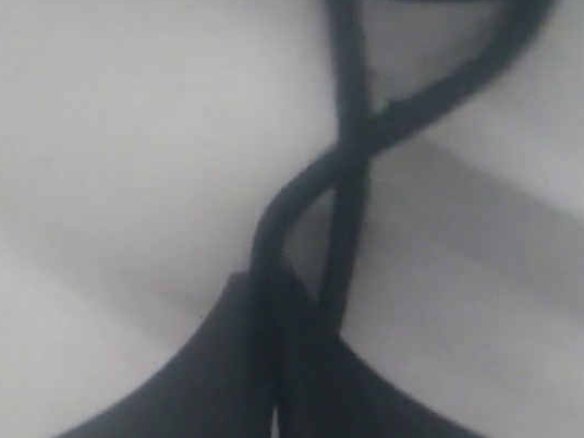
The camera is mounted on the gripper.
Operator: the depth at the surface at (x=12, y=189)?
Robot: Its depth is about 127mm.
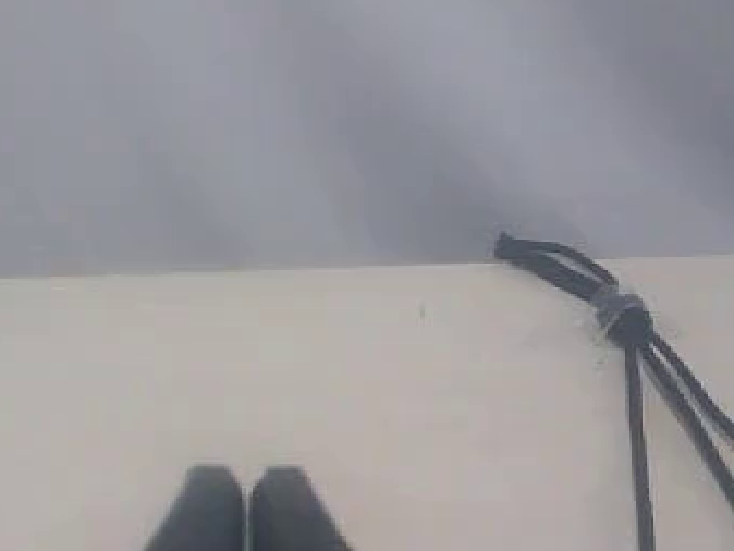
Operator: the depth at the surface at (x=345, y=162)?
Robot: Its depth is about 1015mm.
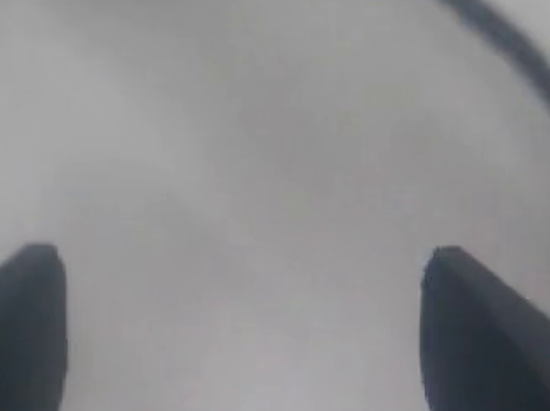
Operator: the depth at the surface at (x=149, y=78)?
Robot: Its depth is about 192mm.
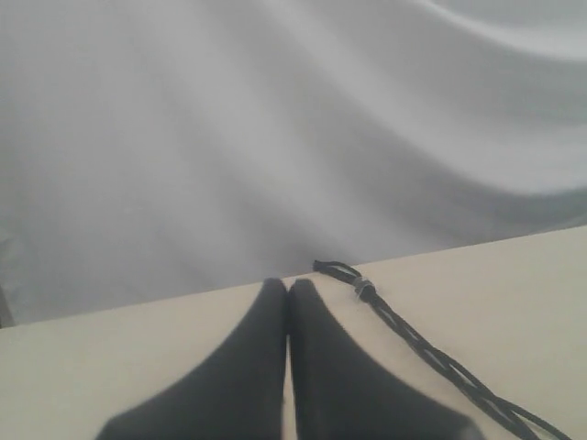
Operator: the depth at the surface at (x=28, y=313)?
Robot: Its depth is about 921mm.
